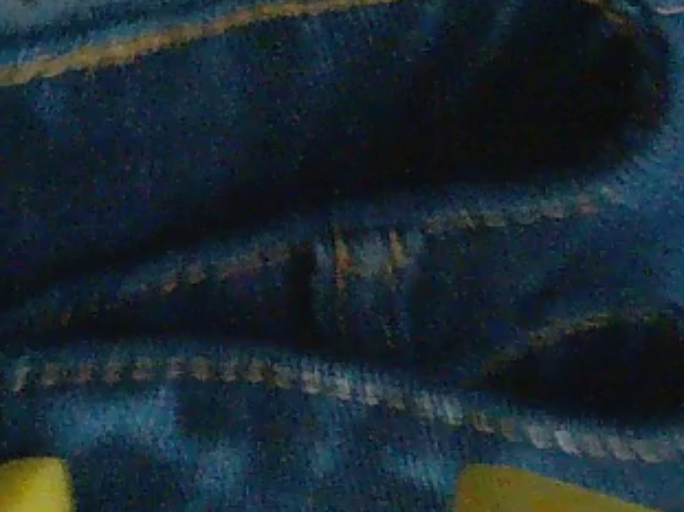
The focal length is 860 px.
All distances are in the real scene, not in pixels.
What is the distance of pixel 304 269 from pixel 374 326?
0.013m

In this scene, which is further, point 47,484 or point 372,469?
point 372,469

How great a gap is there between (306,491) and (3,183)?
0.170ft

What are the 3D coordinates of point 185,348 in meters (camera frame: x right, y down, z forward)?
(-0.017, 0.010, 0.092)

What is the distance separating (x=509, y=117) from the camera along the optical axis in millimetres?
112

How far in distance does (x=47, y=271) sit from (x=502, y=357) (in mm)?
65

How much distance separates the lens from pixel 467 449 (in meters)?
0.109

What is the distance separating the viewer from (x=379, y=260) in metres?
0.100

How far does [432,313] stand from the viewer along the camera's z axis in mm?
110

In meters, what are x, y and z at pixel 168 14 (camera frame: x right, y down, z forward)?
(-0.017, -0.024, 0.082)

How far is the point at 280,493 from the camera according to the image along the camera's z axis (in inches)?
4.10

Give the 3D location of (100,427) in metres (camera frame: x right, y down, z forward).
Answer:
(-0.026, 0.018, 0.089)

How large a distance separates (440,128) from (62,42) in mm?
51

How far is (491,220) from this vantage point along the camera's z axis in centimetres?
10.1

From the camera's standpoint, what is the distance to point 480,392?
112 mm

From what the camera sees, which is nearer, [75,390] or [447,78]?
[75,390]

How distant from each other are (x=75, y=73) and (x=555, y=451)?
7.4 centimetres

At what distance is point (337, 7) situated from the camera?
93 millimetres

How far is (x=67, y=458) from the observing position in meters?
0.089

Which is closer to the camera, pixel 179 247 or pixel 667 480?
pixel 179 247

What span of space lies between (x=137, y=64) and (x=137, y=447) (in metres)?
0.041
